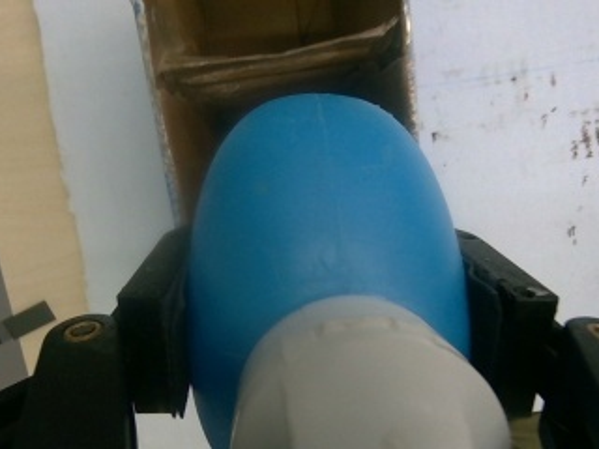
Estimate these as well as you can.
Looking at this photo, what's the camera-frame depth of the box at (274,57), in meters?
0.162 m
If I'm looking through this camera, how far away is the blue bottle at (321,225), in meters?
0.074 m
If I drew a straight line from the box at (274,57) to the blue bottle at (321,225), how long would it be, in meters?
0.112 m
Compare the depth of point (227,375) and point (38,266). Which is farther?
point (38,266)
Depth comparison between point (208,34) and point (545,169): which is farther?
point (545,169)
